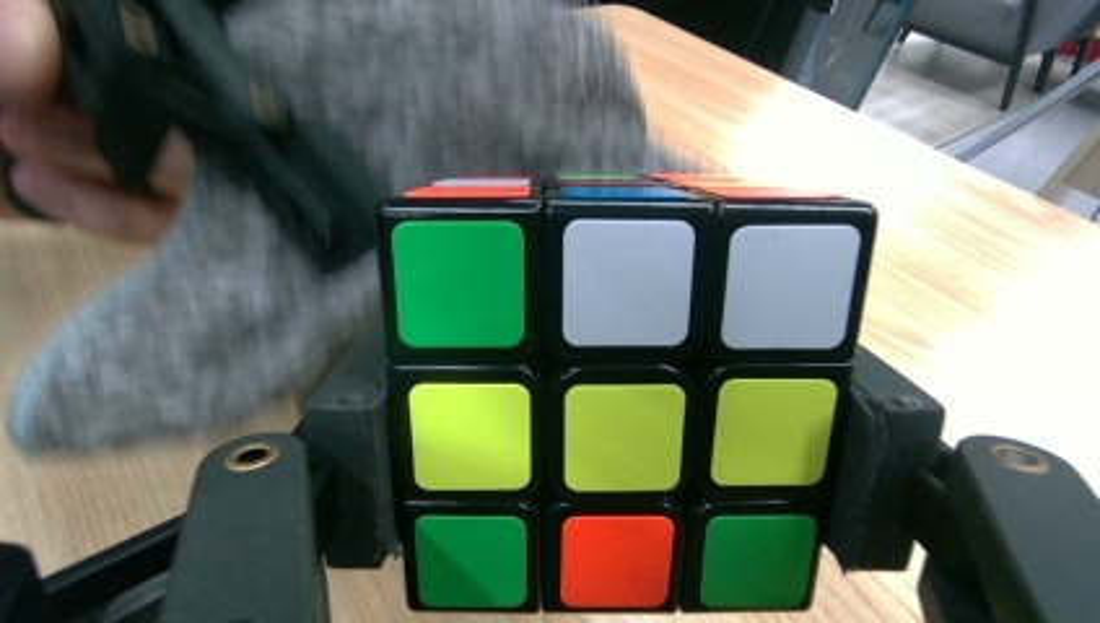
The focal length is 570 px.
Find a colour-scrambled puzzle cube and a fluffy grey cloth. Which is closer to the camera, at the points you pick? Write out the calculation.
Colour-scrambled puzzle cube: at (623, 310), depth: about 7.1 cm
Fluffy grey cloth: at (195, 369), depth: about 11.3 cm
Depths: 7.1 < 11.3
Closer: colour-scrambled puzzle cube
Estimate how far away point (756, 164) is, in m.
0.39
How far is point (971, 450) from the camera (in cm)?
6.5
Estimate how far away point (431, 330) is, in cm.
7.1
